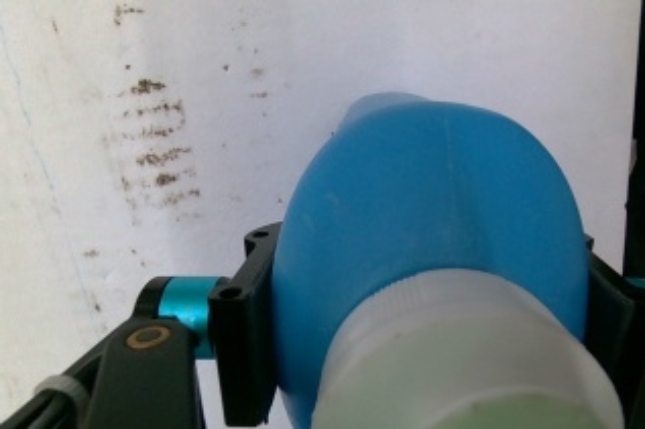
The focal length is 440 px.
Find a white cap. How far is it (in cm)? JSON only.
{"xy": [468, 401], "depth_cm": 4.9}
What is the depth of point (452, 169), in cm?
8.0
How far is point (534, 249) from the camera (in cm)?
8.0
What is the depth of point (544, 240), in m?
0.081
